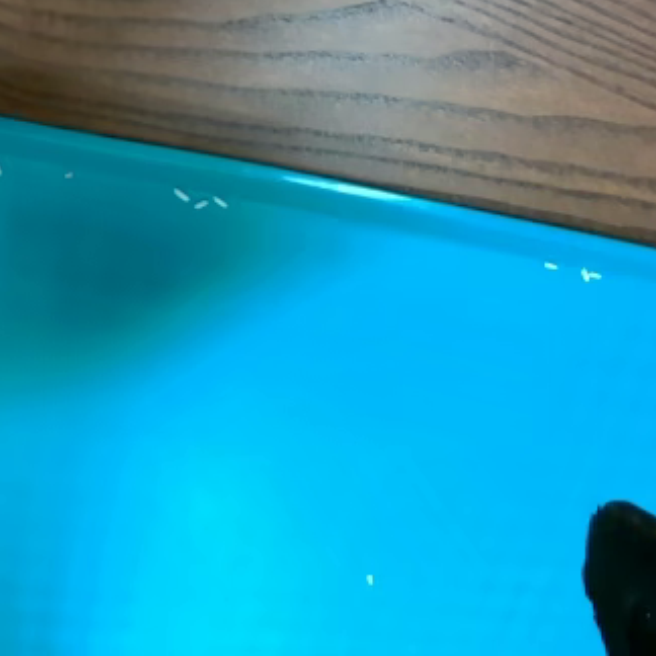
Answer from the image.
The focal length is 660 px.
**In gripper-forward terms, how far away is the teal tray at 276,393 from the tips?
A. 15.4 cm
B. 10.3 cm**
A. 15.4 cm

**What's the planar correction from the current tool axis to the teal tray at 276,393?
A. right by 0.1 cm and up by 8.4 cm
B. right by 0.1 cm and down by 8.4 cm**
B. right by 0.1 cm and down by 8.4 cm

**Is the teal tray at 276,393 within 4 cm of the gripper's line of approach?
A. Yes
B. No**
B. No

